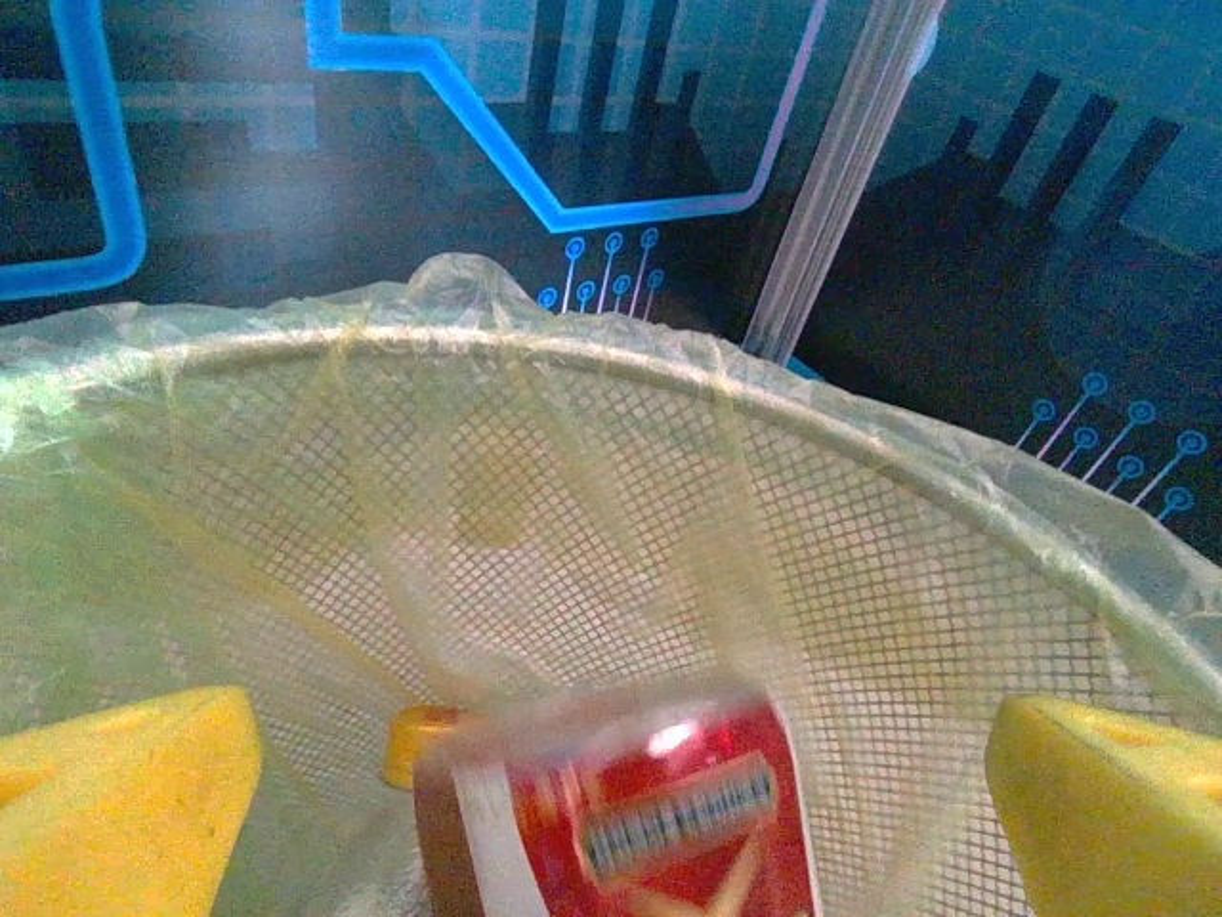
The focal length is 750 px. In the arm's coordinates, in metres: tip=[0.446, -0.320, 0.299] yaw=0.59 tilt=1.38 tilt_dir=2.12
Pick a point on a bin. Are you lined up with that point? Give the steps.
Bin: at (371, 501)
Spot straight below the gripper: (548, 905)
Offset right in the picture ≈ -0.051 m
Offset up in the picture ≈ 0.076 m
Picture right, in the arm's axes = (cos(yaw), sin(yaw)) = (cos(0.59), sin(0.59)) = (0.831, 0.556)
Picture up, in the arm's axes = (-sin(yaw), cos(yaw)) = (-0.556, 0.831)
Move = offset right × picture right + offset up × picture up = -0.051 × (0.831, 0.556) + 0.076 × (-0.556, 0.831) = (-0.085, 0.035) m
Target = tip + move = (0.446, -0.320) + (-0.085, 0.035) = (0.361, -0.285) m
Length of the move = √((-0.085)² + 0.035²) = 0.092 m
Lined up (within 0.02 m)? 0.092 ≥ 0.02, so no
